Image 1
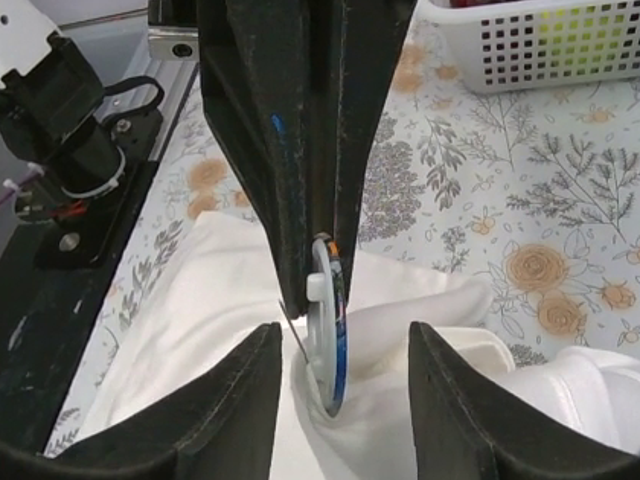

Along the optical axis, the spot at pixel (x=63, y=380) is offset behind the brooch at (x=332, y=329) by 33 cm.
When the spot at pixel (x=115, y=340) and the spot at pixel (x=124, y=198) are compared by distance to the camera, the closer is the spot at pixel (x=115, y=340).
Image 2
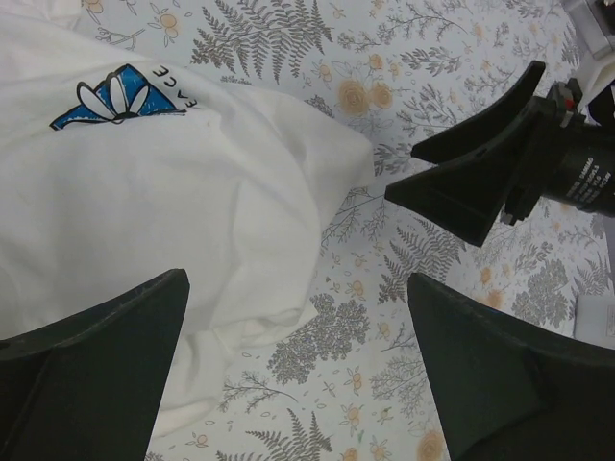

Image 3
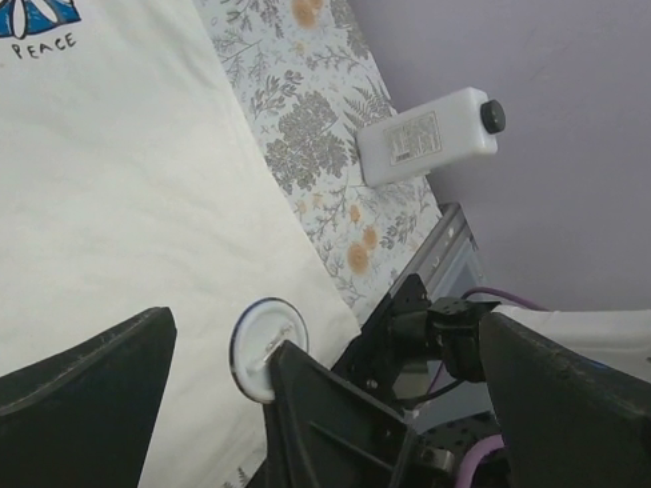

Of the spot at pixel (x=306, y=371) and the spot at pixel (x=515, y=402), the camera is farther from the spot at pixel (x=306, y=371).
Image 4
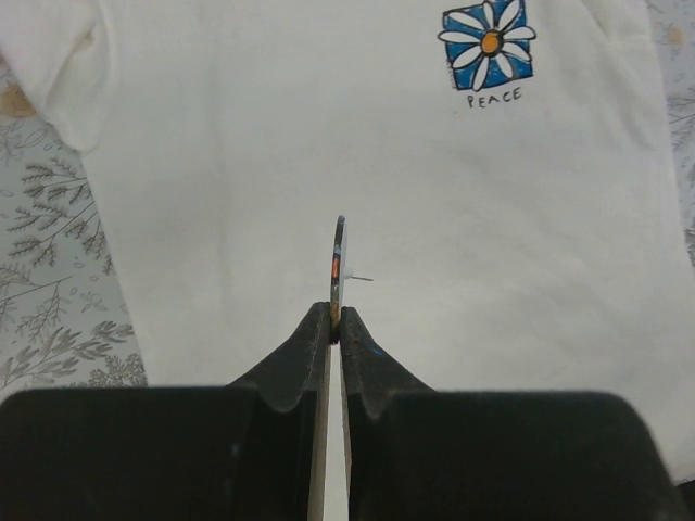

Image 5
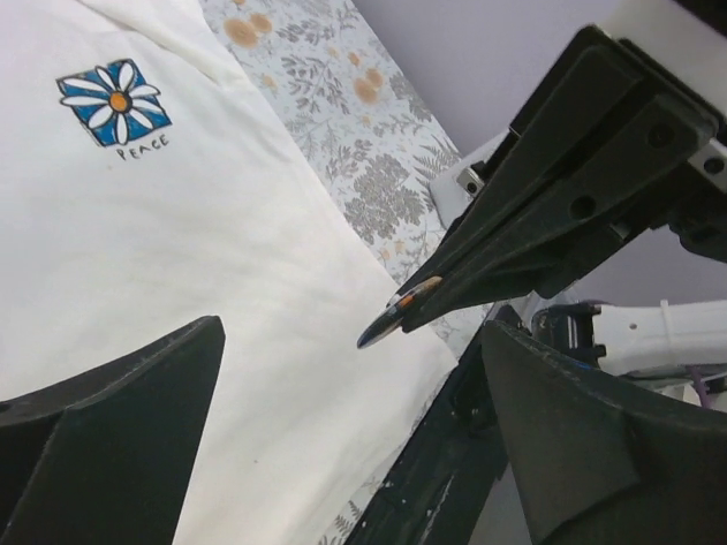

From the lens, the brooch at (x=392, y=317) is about 18 cm away.
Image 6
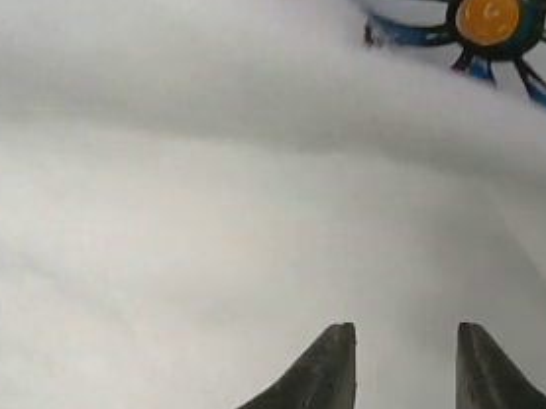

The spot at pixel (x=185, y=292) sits 22 cm from the camera.
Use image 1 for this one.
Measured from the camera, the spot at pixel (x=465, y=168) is 48 cm away.
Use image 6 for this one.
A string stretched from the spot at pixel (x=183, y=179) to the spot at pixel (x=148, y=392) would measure 6 cm.
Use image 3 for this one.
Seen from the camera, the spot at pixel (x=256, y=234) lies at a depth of 51 cm.
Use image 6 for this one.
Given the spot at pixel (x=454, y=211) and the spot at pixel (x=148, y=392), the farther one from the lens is the spot at pixel (x=148, y=392).
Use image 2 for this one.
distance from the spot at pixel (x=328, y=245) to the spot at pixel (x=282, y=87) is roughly 16 cm
